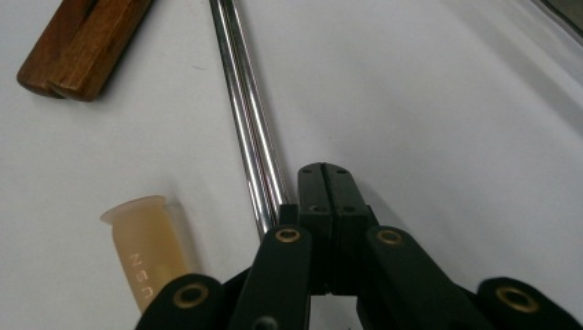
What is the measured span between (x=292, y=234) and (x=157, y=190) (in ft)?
0.220

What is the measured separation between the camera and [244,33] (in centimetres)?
12.7

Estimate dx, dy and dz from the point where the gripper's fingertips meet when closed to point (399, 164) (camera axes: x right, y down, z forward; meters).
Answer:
(0.032, -0.009, 0.000)

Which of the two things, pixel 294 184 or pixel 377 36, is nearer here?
pixel 294 184

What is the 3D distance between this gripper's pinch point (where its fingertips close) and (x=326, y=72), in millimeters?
48

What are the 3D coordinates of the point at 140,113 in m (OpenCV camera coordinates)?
(-0.061, -0.022, 0.121)

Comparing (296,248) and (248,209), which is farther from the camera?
(248,209)

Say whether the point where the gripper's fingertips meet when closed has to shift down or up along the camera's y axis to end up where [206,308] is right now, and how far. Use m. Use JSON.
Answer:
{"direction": "down", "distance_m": 0.017}

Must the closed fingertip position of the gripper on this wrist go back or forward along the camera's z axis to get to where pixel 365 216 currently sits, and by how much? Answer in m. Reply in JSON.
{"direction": "back", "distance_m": 0.039}

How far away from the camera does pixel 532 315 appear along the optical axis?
50mm

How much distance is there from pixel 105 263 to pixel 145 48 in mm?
89

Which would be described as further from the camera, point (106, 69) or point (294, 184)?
point (106, 69)

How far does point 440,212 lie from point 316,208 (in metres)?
0.058

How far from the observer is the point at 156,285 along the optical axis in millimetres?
96

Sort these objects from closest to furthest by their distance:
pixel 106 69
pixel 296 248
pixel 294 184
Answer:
pixel 296 248
pixel 294 184
pixel 106 69

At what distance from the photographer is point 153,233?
98 mm

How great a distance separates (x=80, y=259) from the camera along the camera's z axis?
0.110 metres

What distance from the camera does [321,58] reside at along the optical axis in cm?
12.3

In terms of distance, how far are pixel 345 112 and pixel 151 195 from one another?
0.078 meters

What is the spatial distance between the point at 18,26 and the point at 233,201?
12.7 centimetres

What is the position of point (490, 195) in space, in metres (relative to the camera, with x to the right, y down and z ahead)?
(0.074, 0.011, 0.109)

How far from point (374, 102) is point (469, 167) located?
0.043m

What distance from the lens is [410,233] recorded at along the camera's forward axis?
0.107 metres

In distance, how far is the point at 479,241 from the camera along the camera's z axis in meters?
0.106

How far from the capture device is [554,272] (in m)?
0.103

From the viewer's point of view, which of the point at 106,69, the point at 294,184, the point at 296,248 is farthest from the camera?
the point at 106,69

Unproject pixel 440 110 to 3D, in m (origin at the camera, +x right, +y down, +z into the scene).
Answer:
(0.059, -0.022, 0.117)
